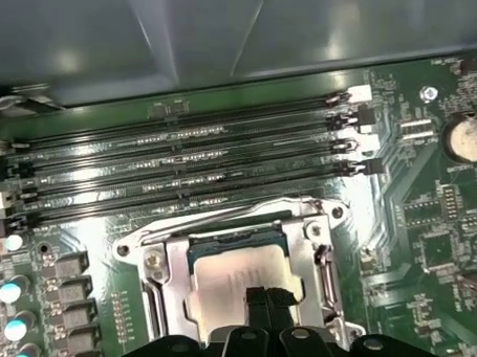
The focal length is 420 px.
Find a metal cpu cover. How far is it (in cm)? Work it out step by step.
Position in the image: (197, 262)
Edge pixels: (139, 273), (336, 271)
Size in the image = sqrt((336 - 139)^2 + (273 - 271)^2) = 197 px
True size ≈ 8.4 cm
Depth = focal length * true size / size in the image = 420 * 8.4 / 197 = 17.9 cm
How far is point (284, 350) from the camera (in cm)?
10.7
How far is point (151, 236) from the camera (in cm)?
17.4
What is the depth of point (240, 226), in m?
0.178
